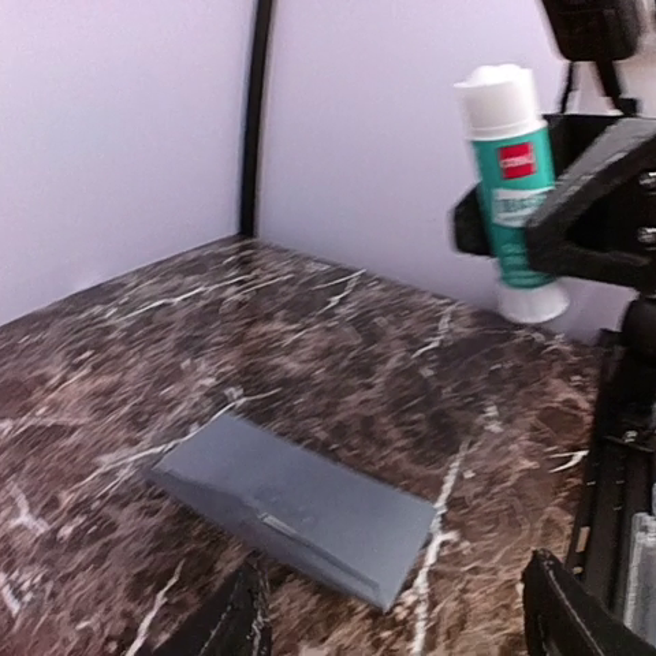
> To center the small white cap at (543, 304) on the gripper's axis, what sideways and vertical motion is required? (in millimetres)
right: 49 millimeters and up: 33 millimeters
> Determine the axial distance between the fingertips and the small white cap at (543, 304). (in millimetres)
80 millimeters
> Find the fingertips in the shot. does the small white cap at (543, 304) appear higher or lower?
higher
